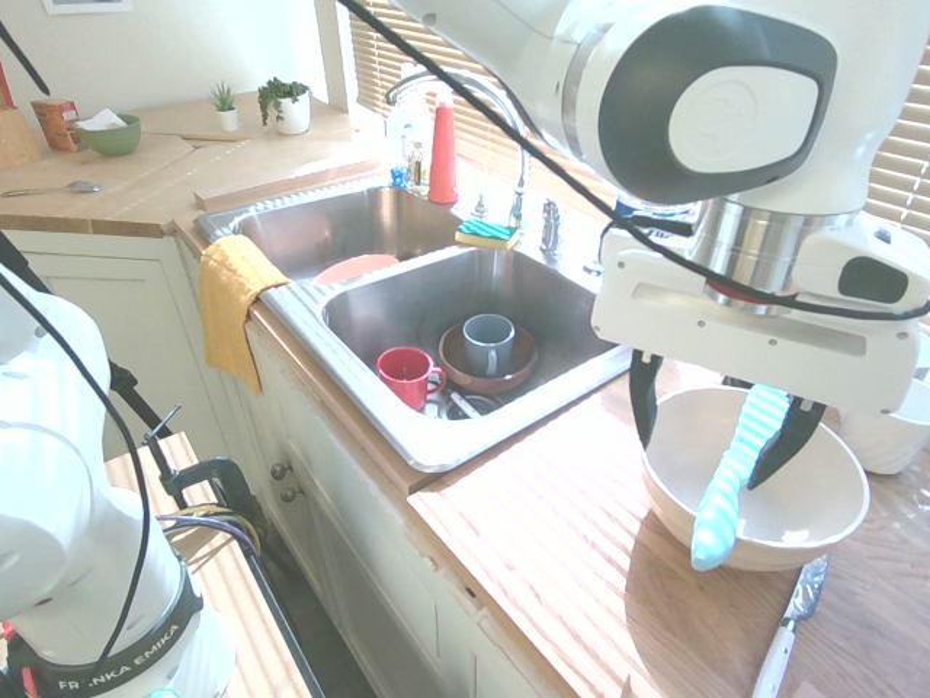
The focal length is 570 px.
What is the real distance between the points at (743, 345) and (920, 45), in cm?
17.8
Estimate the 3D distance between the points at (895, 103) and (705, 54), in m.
0.116
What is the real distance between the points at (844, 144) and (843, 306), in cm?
9.0
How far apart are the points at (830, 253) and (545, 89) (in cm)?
17.6
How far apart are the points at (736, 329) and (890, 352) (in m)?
0.082
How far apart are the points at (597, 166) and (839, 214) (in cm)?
13.3
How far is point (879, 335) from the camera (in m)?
0.325
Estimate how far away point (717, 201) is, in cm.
32.3
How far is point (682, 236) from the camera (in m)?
0.374
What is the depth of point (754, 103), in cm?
24.3
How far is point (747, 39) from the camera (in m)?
0.230
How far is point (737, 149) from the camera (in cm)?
25.3
